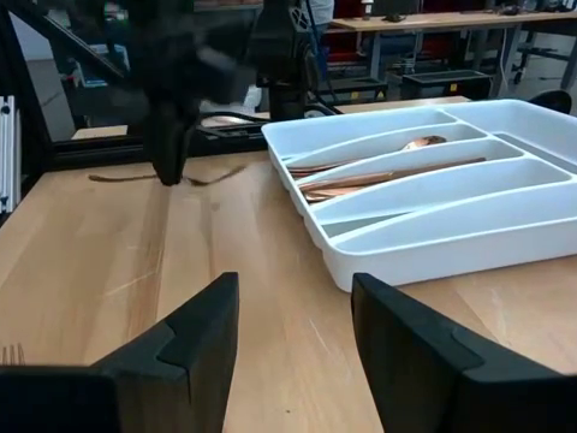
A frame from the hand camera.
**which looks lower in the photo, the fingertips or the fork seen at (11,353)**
the fork seen at (11,353)

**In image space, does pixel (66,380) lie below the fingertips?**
yes

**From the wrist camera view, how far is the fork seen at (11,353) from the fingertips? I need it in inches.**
10.2 in

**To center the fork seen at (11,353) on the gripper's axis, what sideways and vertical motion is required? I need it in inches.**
left 7.4 in; down 5.1 in

